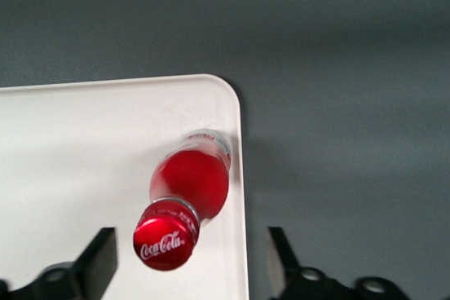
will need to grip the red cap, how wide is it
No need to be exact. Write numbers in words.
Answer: Three centimetres
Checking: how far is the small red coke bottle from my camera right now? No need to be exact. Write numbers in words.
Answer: Nineteen centimetres
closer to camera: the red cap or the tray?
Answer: The red cap
